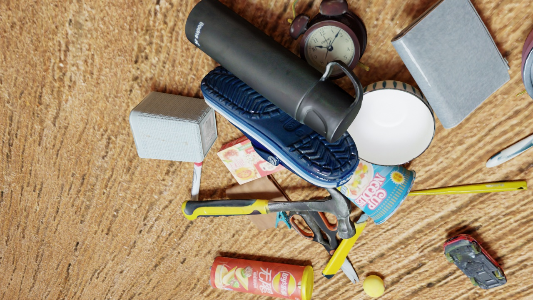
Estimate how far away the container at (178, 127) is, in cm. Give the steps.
Opposite edges: (130, 127), (216, 127)
Actual span parallel to the image plane ≈ 14.1 cm
Span in pixels = 216 - 130 = 86 px
Focal length ≈ 380 px
Depth = focal length · actual span / span in pixels = 380 · 14.1 / 86 = 62.3 cm
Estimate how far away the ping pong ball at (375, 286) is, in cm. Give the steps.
Opposite edges: (373, 274), (373, 297)
Actual span parallel to the image plane ≈ 4.4 cm
Span in pixels = 297 - 274 = 23 px
Depth = focal length · actual span / span in pixels = 380 · 4.4 / 23 = 72.7 cm
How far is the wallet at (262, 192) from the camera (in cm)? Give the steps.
Opposite edges: (234, 185), (274, 226)
Actual span parallel to the image plane ≈ 10.7 cm
Span in pixels = √((274 - 234)² + (226 - 185)²) = 57 px
Depth = focal length · actual span / span in pixels = 380 · 10.7 / 57 = 71.3 cm
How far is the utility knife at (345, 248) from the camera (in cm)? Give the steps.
Opposite edges: (366, 214), (352, 282)
Actual span parallel to the image plane ≈ 12.7 cm
Span in pixels = √((366 - 352)² + (282 - 214)²) = 69 px
Depth = focal length · actual span / span in pixels = 380 · 12.7 / 69 = 69.9 cm
